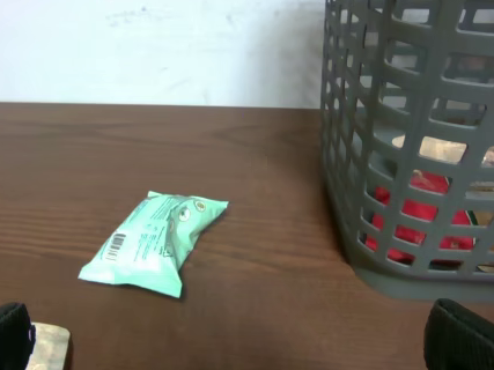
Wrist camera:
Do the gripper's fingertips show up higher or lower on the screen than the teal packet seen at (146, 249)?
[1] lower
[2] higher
[1] lower
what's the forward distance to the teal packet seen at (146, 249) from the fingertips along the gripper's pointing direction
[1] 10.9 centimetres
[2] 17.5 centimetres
[2] 17.5 centimetres
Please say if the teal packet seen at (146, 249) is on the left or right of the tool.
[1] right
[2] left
[2] left
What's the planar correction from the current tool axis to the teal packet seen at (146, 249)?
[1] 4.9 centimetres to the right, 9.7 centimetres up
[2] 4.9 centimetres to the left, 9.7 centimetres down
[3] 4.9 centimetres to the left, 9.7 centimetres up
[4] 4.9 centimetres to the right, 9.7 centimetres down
[2] 4.9 centimetres to the left, 9.7 centimetres down
